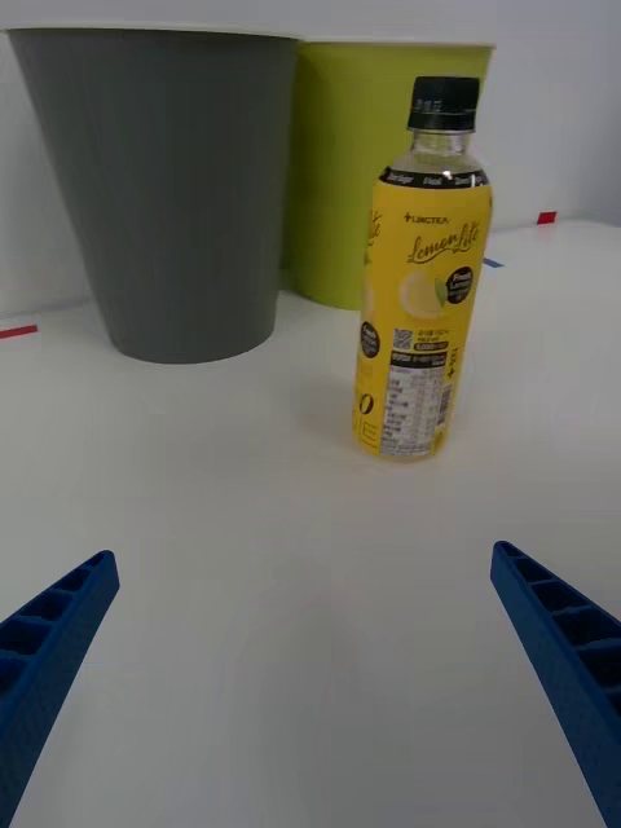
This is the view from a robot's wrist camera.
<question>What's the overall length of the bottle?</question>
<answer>Taking its longest dimension, the bottle measures about 20.3 cm.</answer>
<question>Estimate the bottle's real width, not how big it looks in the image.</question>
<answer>The width across the bottle works out to 6.0 cm.</answer>
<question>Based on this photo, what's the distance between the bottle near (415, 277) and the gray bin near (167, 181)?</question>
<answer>Measured point to point, the bottle and the gray bin are 19.2 cm apart.</answer>
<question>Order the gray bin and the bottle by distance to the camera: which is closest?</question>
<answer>Depth-wise, of the gray bin and the bottle, the nearer is the bottle.</answer>
